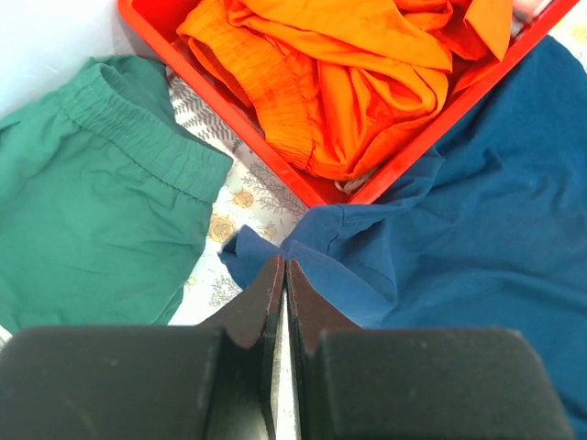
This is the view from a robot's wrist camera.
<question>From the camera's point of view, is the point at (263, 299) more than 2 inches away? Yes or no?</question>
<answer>Yes.</answer>
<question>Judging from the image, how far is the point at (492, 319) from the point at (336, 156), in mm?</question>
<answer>233 millimeters.</answer>
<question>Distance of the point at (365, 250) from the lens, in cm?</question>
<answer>32.2 centimeters.</answer>
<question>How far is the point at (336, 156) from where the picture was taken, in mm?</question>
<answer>330 millimeters.</answer>
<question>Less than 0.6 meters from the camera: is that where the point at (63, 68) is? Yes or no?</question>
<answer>Yes.</answer>
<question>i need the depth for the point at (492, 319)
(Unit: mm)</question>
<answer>365 millimeters.</answer>
